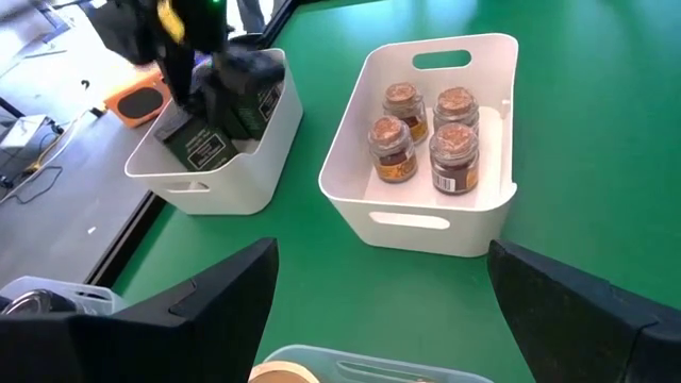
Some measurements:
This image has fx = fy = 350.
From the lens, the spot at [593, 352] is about sixty-five millimetres away.
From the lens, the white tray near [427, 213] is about two hundred thirty millimetres away.
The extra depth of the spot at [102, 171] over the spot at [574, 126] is two thousand ten millimetres.
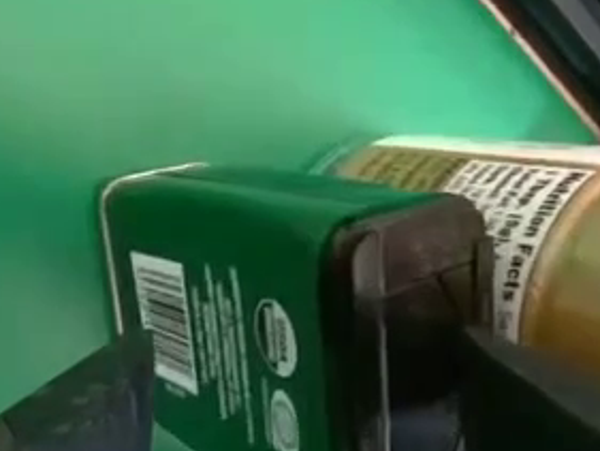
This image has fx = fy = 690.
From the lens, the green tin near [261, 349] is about one hundred twelve millimetres away.
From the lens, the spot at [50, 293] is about one hundred fifty-five millimetres away.
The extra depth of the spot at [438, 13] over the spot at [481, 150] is forty-six millimetres.
